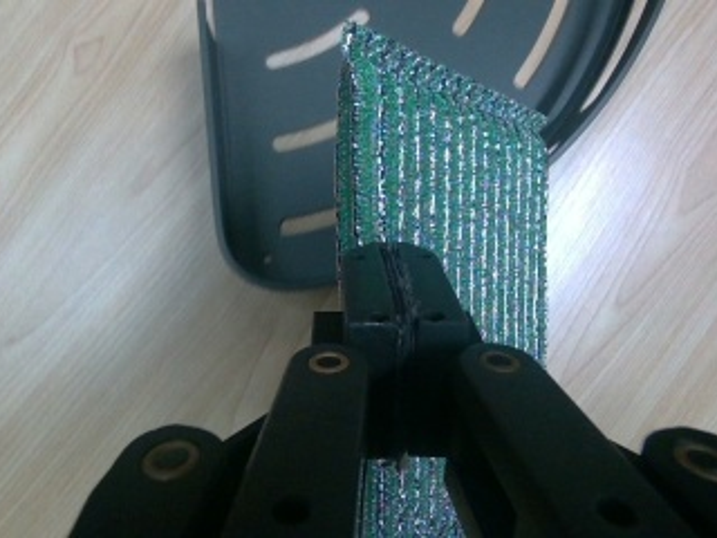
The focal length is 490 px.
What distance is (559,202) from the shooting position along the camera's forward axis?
0.807 feet

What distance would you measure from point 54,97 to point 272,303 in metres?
0.14

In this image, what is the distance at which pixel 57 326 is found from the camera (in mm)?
221

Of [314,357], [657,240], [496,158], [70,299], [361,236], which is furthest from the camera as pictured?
[657,240]

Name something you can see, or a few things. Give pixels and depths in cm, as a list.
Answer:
- tray [247, 169]: 22.9 cm

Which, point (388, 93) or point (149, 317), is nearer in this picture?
point (388, 93)

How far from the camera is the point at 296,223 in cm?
23.1

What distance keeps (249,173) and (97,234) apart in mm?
77

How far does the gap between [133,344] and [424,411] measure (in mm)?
184

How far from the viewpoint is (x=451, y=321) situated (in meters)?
0.08

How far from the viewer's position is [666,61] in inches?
9.94

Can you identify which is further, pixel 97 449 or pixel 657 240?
pixel 657 240

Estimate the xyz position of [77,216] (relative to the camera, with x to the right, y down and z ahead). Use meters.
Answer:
(-0.132, -0.025, 0.223)

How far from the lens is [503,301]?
0.16 meters

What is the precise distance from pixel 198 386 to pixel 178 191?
3.66 inches

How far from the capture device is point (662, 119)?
252 mm

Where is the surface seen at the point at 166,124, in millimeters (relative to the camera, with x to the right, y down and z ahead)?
(-91, -69, 227)

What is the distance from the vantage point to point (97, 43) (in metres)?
0.22
